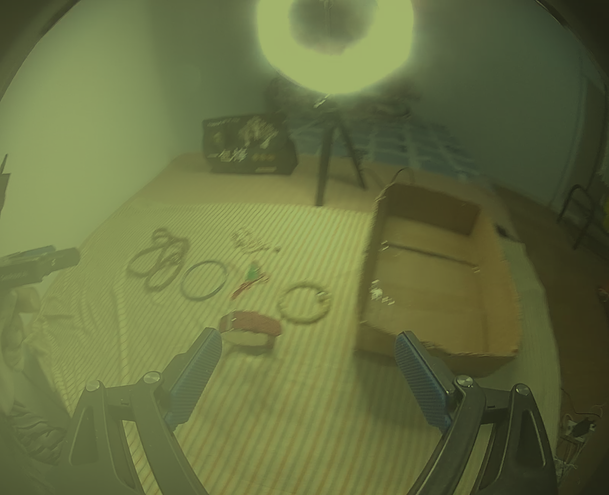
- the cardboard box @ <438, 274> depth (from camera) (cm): 27.7
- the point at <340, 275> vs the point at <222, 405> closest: point at <222, 405>
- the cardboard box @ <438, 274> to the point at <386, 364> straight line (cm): 14.5
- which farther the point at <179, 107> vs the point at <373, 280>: point at <179, 107>
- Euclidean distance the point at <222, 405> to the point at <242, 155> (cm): 50.4
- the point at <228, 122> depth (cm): 45.3
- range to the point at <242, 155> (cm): 49.5
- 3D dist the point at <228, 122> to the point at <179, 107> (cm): 33.8
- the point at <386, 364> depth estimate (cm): 20.9
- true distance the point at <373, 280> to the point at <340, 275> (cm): 4.2
